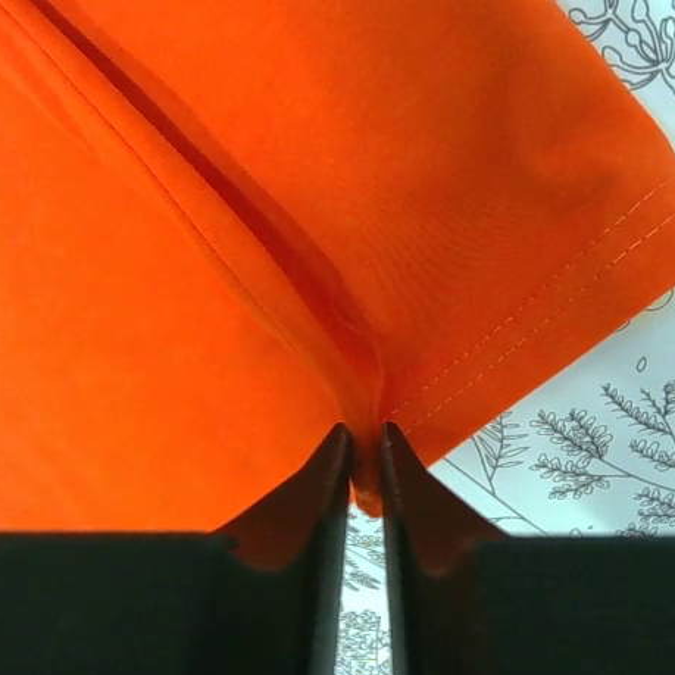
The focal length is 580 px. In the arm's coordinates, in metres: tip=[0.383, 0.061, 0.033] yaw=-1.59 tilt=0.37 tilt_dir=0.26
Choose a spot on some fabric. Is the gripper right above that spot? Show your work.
Fabric: at (208, 231)
Going straight down, the gripper lands at: (365, 428)
Offset right in the picture ≈ -0.040 m
Offset up in the picture ≈ 0.047 m
Picture right, in the arm's axes = (cos(yaw), sin(yaw)) = (cos(-1.59), sin(-1.59)) = (-0.019, -1.000)
Picture up, in the arm's axes = (-sin(yaw), cos(yaw)) = (1.000, -0.019)
Move = offset right * picture right + offset up * picture up = -0.040 * (-0.019, -1.000) + 0.047 * (1.000, -0.019) = (0.048, 0.039) m
Goal = tip + move = (0.383, 0.061) + (0.048, 0.039) = (0.431, 0.100) m
Length of the move = sqrt(0.048^2 + 0.039^2) = 0.062 m
Lined up (within 0.02 m)? 0.062 >= 0.02, so no
